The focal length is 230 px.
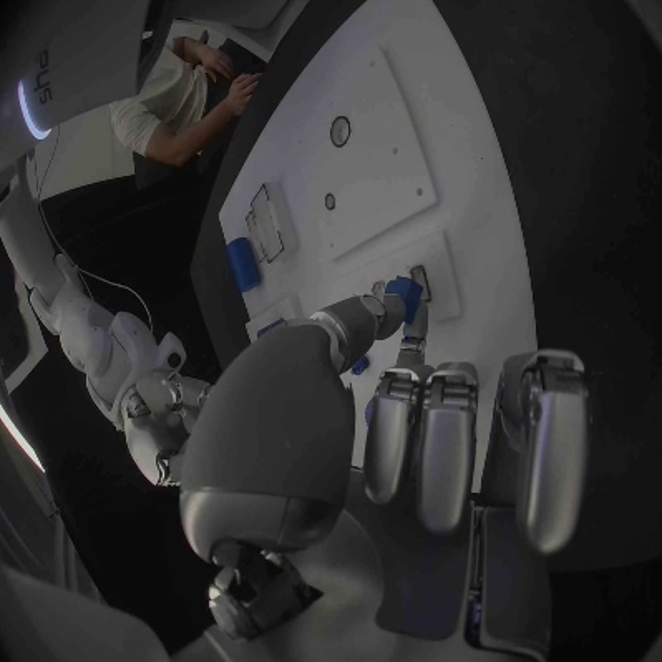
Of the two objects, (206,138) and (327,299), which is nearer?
(327,299)

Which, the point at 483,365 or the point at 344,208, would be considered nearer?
the point at 483,365

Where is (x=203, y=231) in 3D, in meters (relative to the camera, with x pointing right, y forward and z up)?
(-0.285, 0.442, 0.177)

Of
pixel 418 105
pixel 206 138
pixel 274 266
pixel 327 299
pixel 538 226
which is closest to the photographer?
pixel 538 226

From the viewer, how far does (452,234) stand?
13.8 centimetres

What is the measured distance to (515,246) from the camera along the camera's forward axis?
11.1 cm

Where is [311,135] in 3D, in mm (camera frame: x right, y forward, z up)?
(-22, 183, 147)

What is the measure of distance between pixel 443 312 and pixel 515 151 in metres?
0.105

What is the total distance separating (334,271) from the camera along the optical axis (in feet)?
0.727

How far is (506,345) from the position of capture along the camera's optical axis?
0.428ft

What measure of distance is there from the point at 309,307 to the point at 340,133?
0.499 feet

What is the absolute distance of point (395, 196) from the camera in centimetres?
15.1

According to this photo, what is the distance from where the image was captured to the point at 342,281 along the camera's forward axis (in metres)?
0.209

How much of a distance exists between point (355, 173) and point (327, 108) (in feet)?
0.194

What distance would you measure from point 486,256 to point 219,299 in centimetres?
48.6

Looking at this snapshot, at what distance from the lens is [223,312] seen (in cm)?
47.2

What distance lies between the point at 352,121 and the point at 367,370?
0.187m

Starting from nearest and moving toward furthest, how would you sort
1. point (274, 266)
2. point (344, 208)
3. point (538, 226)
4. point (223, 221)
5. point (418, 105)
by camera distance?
1. point (538, 226)
2. point (418, 105)
3. point (344, 208)
4. point (274, 266)
5. point (223, 221)

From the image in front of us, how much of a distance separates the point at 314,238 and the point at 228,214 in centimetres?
20.3

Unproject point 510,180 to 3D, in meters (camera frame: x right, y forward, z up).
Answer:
(0.112, 0.103, 0.081)

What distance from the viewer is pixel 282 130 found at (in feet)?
0.698

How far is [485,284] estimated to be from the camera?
0.432ft
